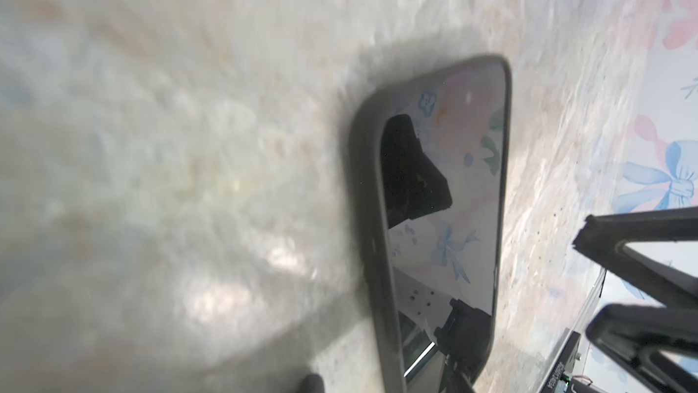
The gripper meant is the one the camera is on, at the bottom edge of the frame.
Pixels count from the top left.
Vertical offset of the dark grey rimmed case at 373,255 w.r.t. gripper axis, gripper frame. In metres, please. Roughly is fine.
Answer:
up 0.03 metres
